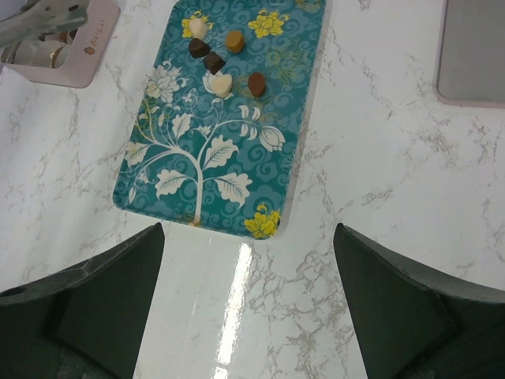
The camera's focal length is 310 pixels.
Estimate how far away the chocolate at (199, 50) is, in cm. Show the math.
Actual size ≈ 3.2 cm
Edges: (189, 44), (207, 55)
Size in pixels = sqrt((207 - 189)^2 + (55 - 44)^2) = 21 px
Distance = focal length * actual size / size in pixels = 310 * 3.2 / 21 = 47.2 cm
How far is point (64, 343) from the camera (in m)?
0.07
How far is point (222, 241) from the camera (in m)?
0.41
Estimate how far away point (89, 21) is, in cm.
54.1
